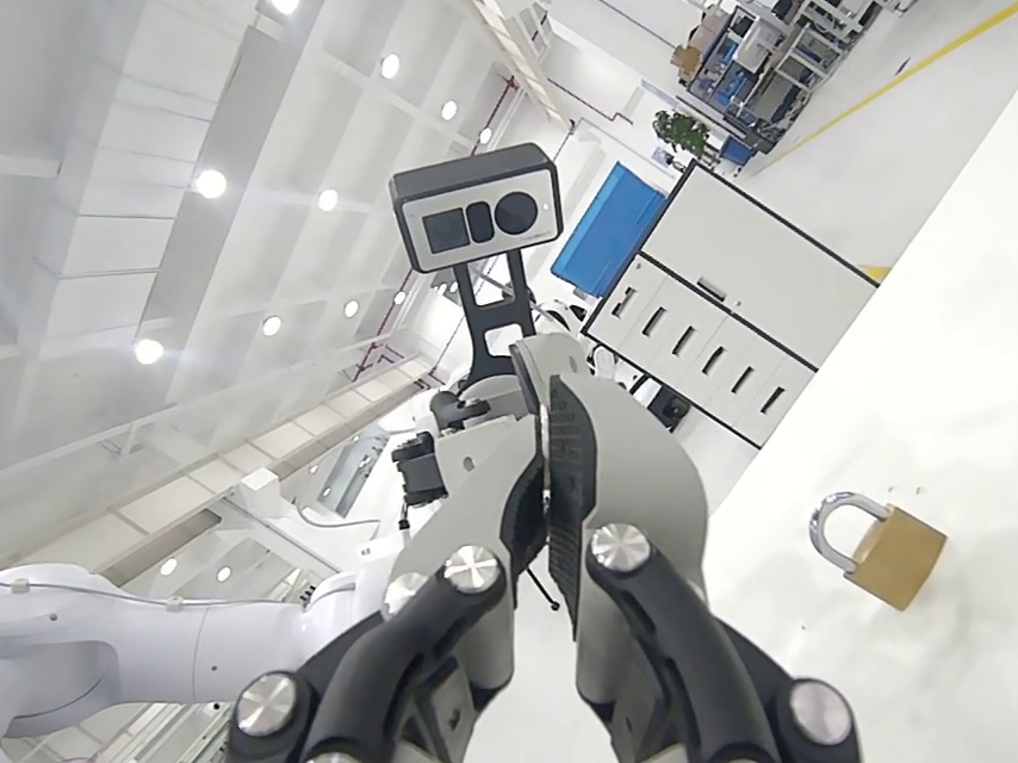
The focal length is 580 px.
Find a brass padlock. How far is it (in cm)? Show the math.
Location: (897, 551)
Opposite edges: (849, 581), (893, 506)
Span in the image = sqrt((893 - 849)^2 + (581 - 506)^2) = 87 px
Physical span ≈ 4.2 cm
Distance from the camera = focal length * physical span / span in the image = 580 * 4.2 / 87 = 28.0 cm
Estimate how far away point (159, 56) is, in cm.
277.6
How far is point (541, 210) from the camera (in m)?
0.234
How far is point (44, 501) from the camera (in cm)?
373.0
